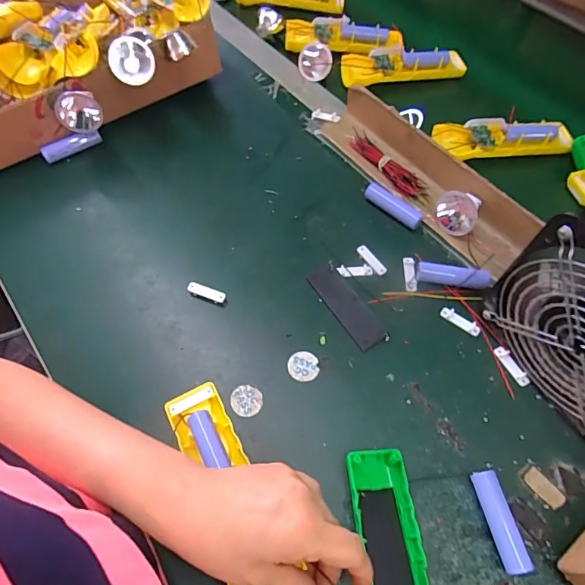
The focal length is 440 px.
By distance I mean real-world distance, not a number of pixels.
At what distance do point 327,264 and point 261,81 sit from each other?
0.303m

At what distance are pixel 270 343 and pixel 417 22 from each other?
0.874 m

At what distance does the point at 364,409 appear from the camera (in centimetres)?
36.9

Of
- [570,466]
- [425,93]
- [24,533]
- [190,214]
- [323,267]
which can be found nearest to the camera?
[24,533]

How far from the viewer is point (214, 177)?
50.2 cm

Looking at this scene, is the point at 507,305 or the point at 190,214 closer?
the point at 507,305

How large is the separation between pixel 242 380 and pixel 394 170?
27.8 cm

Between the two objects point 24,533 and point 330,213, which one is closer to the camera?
point 24,533

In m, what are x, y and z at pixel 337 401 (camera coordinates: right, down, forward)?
(0.038, 0.092, 0.372)

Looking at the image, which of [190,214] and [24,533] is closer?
[24,533]

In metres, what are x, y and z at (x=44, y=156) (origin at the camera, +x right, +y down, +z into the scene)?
(-0.283, -0.155, 0.498)

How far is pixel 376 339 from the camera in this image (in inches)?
15.59

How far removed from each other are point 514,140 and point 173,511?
51.3 cm

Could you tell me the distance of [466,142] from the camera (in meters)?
0.502

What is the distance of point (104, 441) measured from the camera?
0.272m

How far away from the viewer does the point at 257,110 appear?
1.826 ft

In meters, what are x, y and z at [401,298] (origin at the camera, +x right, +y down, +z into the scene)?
(0.104, 0.006, 0.415)

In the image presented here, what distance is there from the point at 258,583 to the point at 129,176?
42.9 centimetres

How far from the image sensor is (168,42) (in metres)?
0.482

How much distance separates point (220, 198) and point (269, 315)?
6.20 inches

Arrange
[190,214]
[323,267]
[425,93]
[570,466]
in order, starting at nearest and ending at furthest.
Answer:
[570,466] → [323,267] → [190,214] → [425,93]

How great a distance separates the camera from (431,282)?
0.420 m

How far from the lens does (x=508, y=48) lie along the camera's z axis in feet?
2.751
